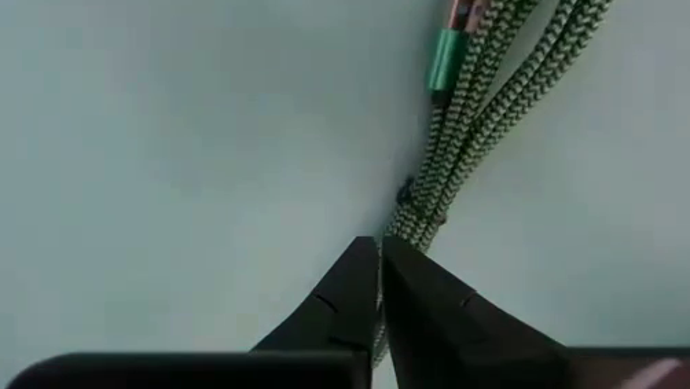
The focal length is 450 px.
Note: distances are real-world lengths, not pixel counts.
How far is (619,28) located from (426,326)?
0.116 meters

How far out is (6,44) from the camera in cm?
14.4

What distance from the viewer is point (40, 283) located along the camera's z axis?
197 millimetres

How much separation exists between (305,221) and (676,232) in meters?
0.137

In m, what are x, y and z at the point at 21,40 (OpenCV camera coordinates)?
(-0.106, -0.050, 0.143)

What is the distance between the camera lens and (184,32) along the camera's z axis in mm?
139

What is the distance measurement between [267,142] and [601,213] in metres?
0.123

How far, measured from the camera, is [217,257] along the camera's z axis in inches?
7.14

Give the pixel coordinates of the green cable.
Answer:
(498, 77)

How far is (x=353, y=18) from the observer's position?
0.132 m

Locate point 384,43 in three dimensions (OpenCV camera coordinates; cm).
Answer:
(1.2, -4.6, 13.5)

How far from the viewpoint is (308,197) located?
16.3cm

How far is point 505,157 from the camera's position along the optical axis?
0.152 metres

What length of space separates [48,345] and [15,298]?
31 millimetres

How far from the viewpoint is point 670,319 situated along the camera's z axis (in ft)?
0.594

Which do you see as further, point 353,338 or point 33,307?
point 33,307

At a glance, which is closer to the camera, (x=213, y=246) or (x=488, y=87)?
(x=488, y=87)

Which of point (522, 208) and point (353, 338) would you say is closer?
point (353, 338)
